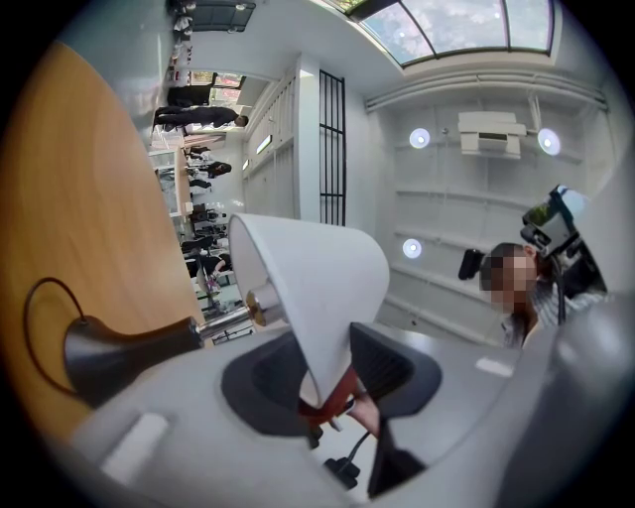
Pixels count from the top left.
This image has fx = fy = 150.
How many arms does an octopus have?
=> An octopus has eight arms.
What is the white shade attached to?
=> The white shade is attached to a dark lamp base with a metal neck.
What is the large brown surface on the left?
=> It is a wooden tabletop.
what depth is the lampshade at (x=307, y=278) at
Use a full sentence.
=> The lampshade at (x=307, y=278) appears at a camera distance of 0.09 metres.
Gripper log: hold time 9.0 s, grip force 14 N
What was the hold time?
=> 9.0 s
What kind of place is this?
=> It is a bright indoor room with white walls, a skylight and people working in the background.
